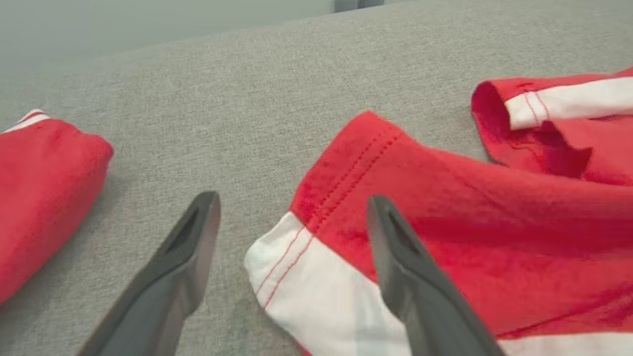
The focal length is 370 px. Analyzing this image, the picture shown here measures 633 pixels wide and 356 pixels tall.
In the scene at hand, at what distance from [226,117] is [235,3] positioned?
1.316ft

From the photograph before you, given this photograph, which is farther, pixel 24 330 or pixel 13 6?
pixel 13 6

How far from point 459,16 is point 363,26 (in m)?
0.07

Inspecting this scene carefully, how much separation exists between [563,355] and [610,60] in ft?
0.71

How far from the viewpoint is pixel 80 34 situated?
0.49 meters

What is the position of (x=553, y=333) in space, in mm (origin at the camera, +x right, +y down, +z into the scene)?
(82, 54, 132)

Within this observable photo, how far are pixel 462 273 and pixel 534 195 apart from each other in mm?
37

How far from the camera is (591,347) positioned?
4.93 inches

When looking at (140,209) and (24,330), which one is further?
(140,209)

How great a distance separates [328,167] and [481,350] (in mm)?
82

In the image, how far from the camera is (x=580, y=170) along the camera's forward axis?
16.4cm

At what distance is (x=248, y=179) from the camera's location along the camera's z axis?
0.19 meters

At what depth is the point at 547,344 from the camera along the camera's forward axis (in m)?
0.13

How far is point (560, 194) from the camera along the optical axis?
133 millimetres

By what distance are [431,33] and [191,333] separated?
25.4 centimetres

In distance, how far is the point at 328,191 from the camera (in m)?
0.14

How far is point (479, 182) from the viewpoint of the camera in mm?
131

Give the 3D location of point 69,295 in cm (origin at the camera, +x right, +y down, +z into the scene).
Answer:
(-10.8, 5.2, 14.7)

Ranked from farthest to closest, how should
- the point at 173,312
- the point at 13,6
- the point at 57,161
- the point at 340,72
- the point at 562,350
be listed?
the point at 13,6 > the point at 340,72 > the point at 57,161 > the point at 562,350 > the point at 173,312

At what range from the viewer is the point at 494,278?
14.1cm

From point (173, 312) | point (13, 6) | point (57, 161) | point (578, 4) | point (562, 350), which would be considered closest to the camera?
point (173, 312)

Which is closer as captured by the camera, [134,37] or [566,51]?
[566,51]

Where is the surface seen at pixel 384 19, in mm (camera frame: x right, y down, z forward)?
(52, -125, 295)
